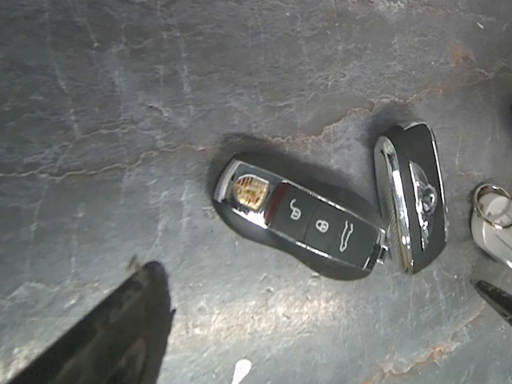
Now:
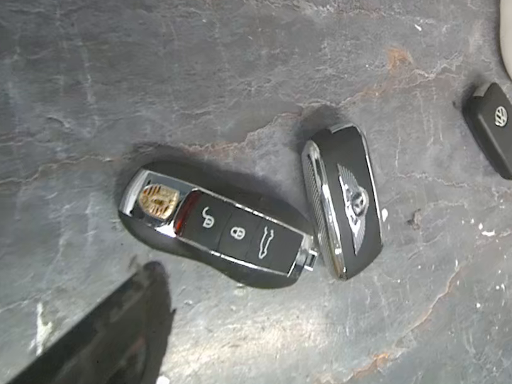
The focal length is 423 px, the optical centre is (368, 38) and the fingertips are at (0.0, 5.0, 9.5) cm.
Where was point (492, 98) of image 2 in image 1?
out of view
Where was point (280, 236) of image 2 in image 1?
[358, 230]
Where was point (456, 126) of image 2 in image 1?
out of view
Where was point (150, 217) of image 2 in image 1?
[243, 207]
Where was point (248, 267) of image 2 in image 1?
[329, 259]
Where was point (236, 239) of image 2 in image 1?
[321, 232]
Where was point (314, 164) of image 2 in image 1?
[387, 160]
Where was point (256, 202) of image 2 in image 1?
[336, 195]
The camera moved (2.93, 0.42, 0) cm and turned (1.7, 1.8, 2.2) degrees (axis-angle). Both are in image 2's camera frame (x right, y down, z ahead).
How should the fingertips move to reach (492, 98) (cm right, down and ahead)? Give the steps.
In image 1: out of view, so can't triangulate
Depth ~ 27.4 cm
Right of the camera ~ 8.1 cm
Down from the camera ~ 3.6 cm
From the fingertips = (right, down, depth) - fingertips = (8.1, 3.6, 27.4) - (0.0, 5.0, 9.5) = (8.1, -1.4, 17.9) cm
If I closed now, would that point be between the fingertips? no
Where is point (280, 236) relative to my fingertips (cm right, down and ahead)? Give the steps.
In image 1: (358, 230)
Lens distortion: small
Without the rotation = (358, 230) rotated by (-1.7, -1.8, -2.2) degrees = (352, 246)
Disparity in x = 352 - 280 = 72 px
Pixels from centre = 352 - 368 = -16 px
Depth = (focal length * move right - pixels from centre * move ahead) / disparity = (423 * 2.93 - (-16) * 0) / 72 = (1239.39 - 0) / 72 = 1239.39 / 72 = 17.2 cm
Right of the camera ~ -3.6 cm
Down from the camera ~ 7.5 cm
From the fingertips = (right, down, depth) - fingertips = (-3.6, 7.5, 17.2) - (0.0, 5.0, 9.5) = (-3.6, 2.5, 7.7) cm
If I closed now, would that point be between the fingertips? no
